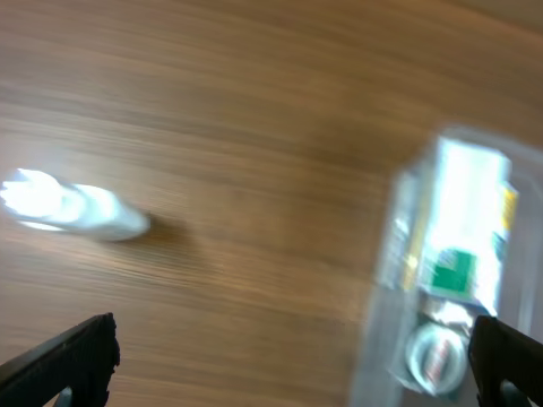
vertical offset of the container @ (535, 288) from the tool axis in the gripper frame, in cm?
Down by 18.2 centimetres.
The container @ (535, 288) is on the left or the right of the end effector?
Right.
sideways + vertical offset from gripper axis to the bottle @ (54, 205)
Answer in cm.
Left by 14.3 centimetres; down by 2.4 centimetres.
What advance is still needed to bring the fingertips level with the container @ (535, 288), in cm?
Around 24.2 centimetres.
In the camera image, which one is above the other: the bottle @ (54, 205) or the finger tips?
The bottle @ (54, 205).
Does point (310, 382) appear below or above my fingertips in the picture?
Below.
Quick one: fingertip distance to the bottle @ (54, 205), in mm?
Around 191 millimetres.
